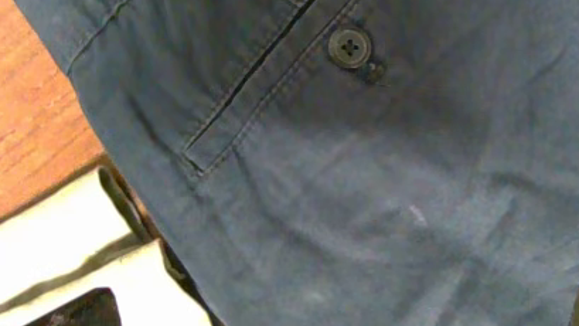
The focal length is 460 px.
pixel column 568, row 294/pixel column 81, row 261 farther from lens = Pixel column 81, row 261
the pocket button at pixel column 346, row 46 z distance from camera = 16.3 cm
sensor-to-pixel column 46, row 6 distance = 18.6 cm
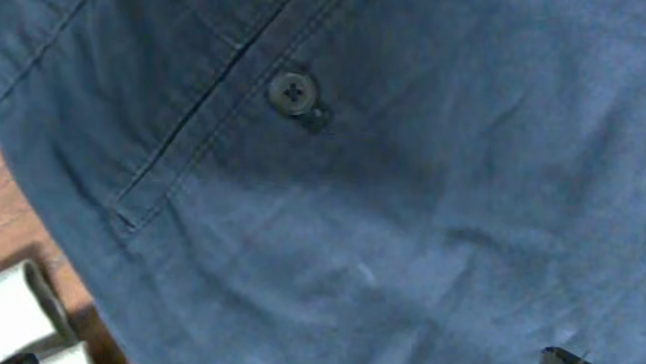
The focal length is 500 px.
the dark button at pixel column 289, row 89 z distance from camera = 16.6 cm
sensor-to-navy garment at pixel column 442, row 197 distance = 16.5 cm
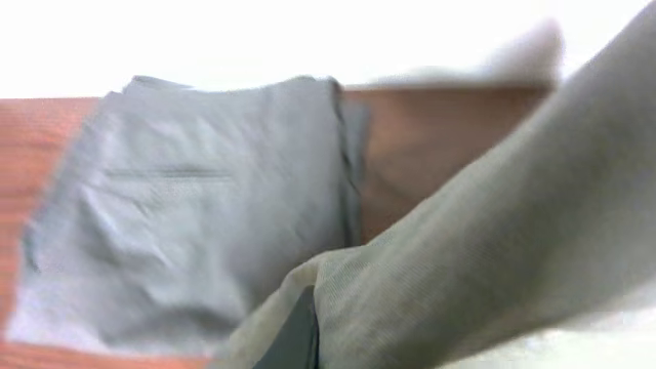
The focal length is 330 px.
pixel column 316, row 238 z distance from camera = 25.7 cm
sensor-to-pixel column 398, row 129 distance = 31.4 cm
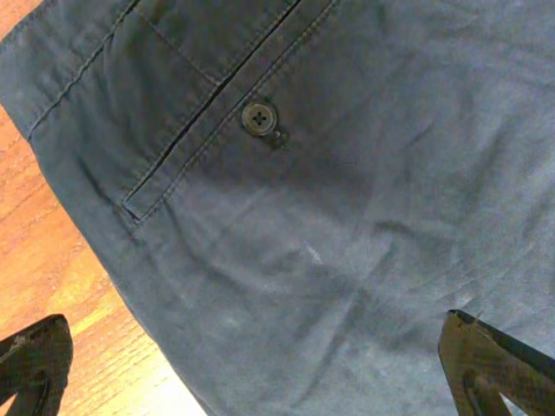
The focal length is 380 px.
the buttoned welt pocket at pixel column 258, row 117 z distance from camera = 16.4 cm
sensor-to-pixel column 349, row 125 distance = 16.3 cm
